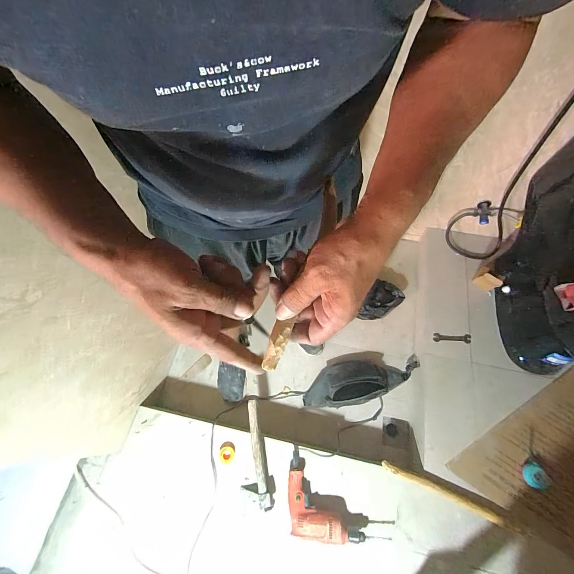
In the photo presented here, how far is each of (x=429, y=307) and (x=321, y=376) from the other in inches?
20.46

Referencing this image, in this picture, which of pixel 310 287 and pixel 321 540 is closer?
pixel 310 287

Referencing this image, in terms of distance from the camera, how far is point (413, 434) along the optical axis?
1030mm

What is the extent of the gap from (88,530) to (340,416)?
2.798 feet

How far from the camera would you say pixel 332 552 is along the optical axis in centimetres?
81.0

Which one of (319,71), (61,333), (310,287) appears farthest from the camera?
(61,333)

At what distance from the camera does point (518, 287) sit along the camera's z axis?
1.07 meters

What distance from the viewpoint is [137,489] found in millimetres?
869

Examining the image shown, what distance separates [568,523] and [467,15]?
1.29m

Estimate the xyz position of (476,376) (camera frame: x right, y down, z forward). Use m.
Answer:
(0.696, 0.327, 1.031)

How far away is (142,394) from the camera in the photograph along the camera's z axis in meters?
1.00

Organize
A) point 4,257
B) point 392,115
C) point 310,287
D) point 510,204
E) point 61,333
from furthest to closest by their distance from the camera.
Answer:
1. point 510,204
2. point 61,333
3. point 4,257
4. point 392,115
5. point 310,287

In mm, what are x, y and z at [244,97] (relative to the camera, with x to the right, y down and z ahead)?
(-31, -137, 204)

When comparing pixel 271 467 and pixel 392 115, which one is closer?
pixel 392 115

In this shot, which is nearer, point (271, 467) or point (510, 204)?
point (271, 467)

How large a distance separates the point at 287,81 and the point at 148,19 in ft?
0.29

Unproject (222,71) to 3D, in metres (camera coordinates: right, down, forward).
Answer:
(-0.042, -0.142, 0.185)

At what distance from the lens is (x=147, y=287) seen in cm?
22.4

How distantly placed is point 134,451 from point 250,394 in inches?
16.55

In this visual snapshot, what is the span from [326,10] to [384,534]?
114.0cm

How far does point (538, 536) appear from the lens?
2.697 feet

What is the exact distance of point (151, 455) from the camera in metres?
0.93

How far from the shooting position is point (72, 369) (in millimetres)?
690
